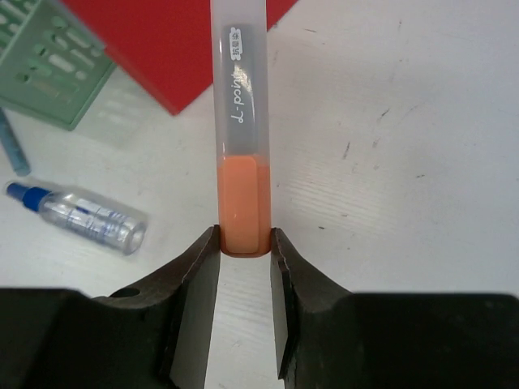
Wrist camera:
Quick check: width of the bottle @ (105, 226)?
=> approximately 0.031 metres
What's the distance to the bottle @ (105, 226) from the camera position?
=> approximately 0.266 metres
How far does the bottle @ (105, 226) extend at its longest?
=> approximately 0.132 metres
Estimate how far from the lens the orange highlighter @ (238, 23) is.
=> approximately 0.128 metres
